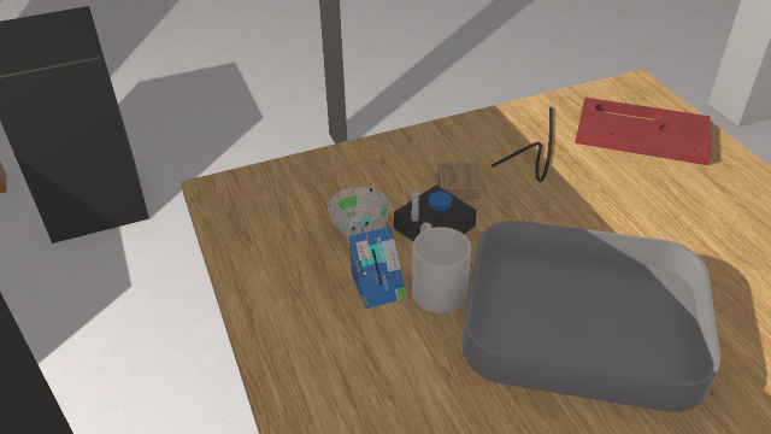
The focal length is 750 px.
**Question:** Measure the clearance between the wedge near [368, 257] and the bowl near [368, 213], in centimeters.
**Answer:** around 3.3 centimeters

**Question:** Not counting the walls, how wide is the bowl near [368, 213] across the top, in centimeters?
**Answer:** around 8.3 centimeters

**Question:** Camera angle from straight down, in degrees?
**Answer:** around 49°

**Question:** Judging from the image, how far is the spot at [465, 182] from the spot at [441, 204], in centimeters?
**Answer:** around 8.5 centimeters

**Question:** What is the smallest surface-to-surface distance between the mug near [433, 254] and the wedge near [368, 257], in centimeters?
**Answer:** around 0.8 centimeters

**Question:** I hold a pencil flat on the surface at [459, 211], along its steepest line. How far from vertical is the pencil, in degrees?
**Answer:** around 89°

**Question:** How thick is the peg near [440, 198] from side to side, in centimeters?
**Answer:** around 3.2 centimeters

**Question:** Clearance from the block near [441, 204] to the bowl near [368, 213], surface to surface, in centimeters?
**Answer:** around 0.7 centimeters

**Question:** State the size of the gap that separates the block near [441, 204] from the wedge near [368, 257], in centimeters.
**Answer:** around 5.2 centimeters

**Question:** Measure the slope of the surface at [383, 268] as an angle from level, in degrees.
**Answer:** around 48°

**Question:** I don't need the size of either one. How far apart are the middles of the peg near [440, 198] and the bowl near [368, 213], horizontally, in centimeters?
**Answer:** around 11.4 centimeters

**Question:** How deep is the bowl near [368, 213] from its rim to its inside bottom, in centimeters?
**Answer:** around 4.4 centimeters

